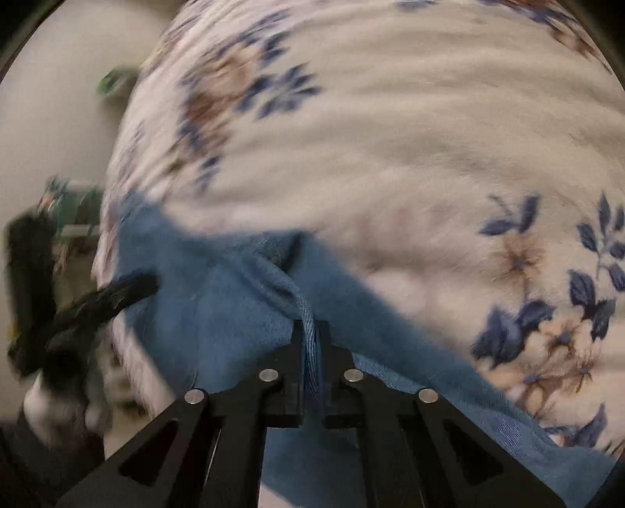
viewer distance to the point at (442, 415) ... 5 cm.
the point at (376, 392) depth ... 6 cm.
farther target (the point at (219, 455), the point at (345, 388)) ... The point at (345, 388).
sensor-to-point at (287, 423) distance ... 6 cm.
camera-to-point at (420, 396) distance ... 6 cm.
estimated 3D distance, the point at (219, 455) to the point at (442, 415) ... 6 cm.
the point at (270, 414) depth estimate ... 6 cm.
